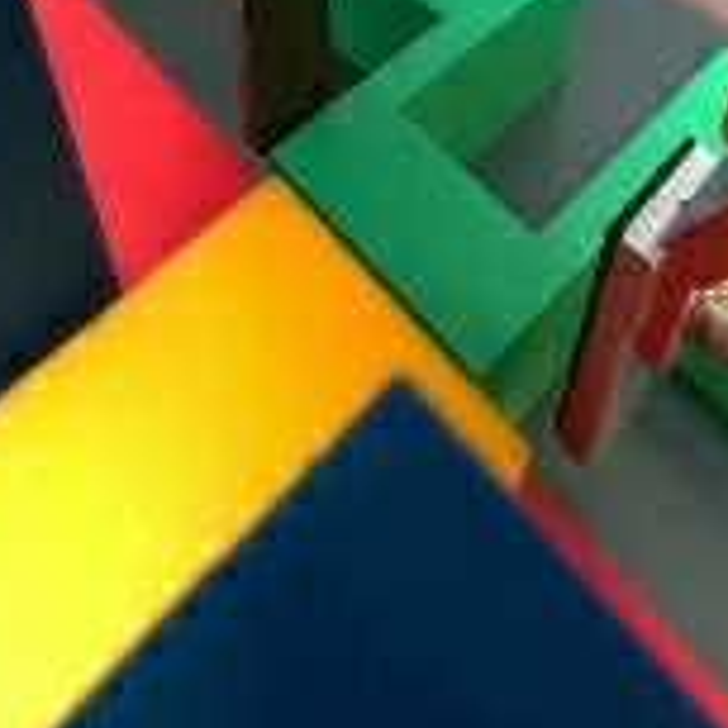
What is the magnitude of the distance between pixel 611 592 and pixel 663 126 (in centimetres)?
10.4

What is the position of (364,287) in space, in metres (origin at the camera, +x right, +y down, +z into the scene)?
(0.000, -0.006, 0.076)

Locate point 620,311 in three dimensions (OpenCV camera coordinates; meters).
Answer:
(0.035, -0.005, 0.102)

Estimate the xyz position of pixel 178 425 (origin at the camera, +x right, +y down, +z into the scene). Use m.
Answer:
(-0.017, 0.004, 0.068)

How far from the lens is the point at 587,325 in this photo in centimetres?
10.9

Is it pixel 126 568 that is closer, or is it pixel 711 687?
pixel 126 568

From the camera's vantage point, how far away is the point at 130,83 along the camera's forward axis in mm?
134

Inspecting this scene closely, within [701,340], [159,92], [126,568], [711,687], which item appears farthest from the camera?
[159,92]

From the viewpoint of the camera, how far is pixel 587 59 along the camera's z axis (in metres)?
0.23

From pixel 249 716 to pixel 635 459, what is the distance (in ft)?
0.48

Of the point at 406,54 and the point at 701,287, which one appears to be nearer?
the point at 701,287

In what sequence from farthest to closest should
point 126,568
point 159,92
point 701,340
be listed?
1. point 159,92
2. point 701,340
3. point 126,568

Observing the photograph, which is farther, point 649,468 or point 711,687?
point 649,468

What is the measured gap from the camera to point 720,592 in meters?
0.15

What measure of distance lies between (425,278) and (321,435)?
8.1 centimetres

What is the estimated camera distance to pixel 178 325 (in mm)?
73

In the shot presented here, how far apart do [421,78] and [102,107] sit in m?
0.07

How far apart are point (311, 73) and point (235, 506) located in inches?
4.54

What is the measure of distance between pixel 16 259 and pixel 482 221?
0.10m

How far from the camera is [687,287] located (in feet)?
0.32

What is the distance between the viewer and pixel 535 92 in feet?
0.70

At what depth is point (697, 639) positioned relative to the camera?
14.2 cm

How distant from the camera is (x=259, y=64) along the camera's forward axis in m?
0.15
